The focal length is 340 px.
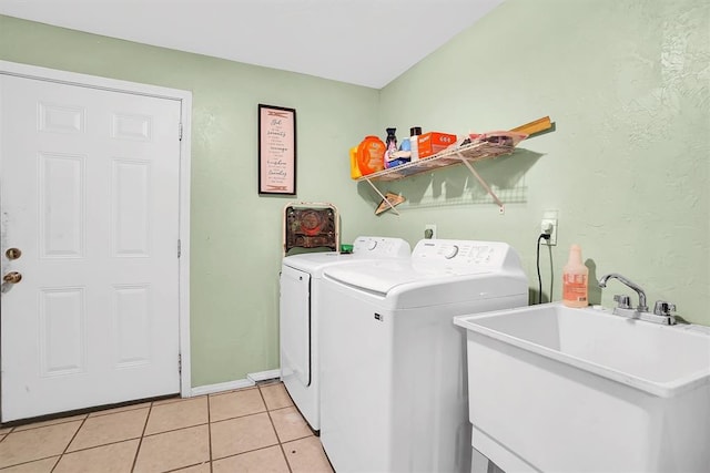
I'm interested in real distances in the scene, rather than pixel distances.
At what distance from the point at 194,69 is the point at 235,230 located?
1.13 meters

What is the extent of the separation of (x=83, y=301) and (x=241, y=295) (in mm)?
917

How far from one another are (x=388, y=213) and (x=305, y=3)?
1509mm

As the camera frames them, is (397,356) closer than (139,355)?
Yes

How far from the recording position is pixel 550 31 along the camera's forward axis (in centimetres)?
151

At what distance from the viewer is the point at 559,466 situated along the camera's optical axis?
88 cm

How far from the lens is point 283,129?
2.55 metres

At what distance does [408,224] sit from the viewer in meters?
2.52

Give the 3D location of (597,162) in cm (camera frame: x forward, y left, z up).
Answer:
(134, -95, 29)

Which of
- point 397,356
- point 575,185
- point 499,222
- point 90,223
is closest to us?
point 397,356

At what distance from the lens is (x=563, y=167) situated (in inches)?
57.6

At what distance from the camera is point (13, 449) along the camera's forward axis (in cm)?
175

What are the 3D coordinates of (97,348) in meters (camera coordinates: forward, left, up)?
(2.12, 1.60, -0.69)

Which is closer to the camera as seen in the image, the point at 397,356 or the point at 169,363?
the point at 397,356

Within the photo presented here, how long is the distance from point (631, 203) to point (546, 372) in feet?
2.50

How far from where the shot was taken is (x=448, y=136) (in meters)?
1.91

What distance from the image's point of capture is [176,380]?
2307mm

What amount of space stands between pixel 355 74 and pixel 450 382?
229 centimetres

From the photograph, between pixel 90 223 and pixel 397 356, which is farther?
pixel 90 223

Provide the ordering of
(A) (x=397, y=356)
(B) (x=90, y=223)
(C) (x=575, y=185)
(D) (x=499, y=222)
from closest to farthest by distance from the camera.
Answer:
(A) (x=397, y=356), (C) (x=575, y=185), (D) (x=499, y=222), (B) (x=90, y=223)

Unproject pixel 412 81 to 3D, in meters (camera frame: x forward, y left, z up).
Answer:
(2.47, -0.41, 1.12)

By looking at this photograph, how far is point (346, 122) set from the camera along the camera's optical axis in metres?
2.79

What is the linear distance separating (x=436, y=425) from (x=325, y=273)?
2.68 ft
